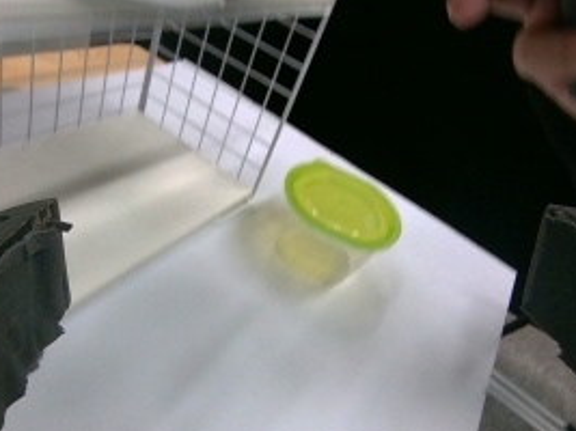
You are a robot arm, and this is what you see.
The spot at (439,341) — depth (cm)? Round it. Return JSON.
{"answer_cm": 40}
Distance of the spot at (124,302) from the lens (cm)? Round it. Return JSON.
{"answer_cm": 31}
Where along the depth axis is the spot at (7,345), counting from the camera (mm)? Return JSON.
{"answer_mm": 69}
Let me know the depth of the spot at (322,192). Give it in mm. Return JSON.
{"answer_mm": 398}
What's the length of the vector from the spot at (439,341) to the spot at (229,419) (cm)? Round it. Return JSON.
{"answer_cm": 20}
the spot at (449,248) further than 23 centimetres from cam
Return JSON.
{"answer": true}
